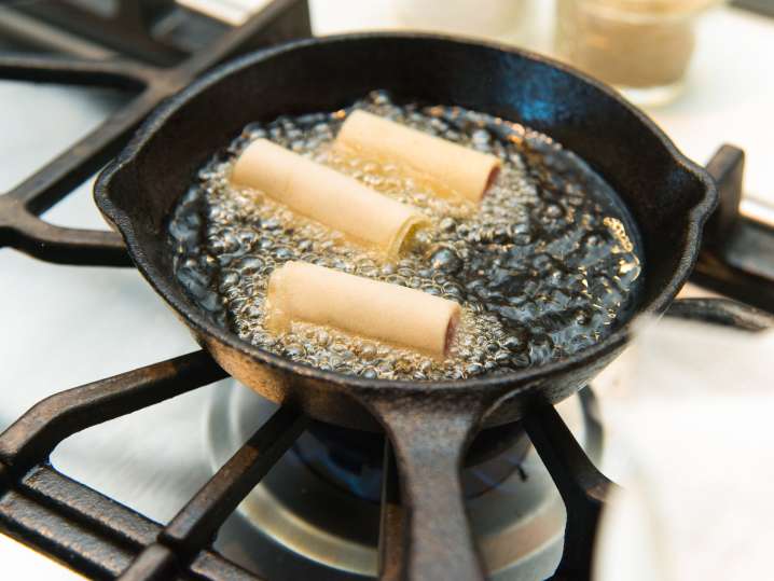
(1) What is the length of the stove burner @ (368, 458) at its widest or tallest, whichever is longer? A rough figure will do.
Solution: 0.08 m
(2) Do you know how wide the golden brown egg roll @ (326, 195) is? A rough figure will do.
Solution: 0.02 m
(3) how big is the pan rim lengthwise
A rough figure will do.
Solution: 0.18 m
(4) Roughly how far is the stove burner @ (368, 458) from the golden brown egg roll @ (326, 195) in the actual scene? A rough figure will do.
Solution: 0.10 m
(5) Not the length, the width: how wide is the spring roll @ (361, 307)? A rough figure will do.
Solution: 0.02 m
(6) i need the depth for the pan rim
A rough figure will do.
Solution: 0.36 m
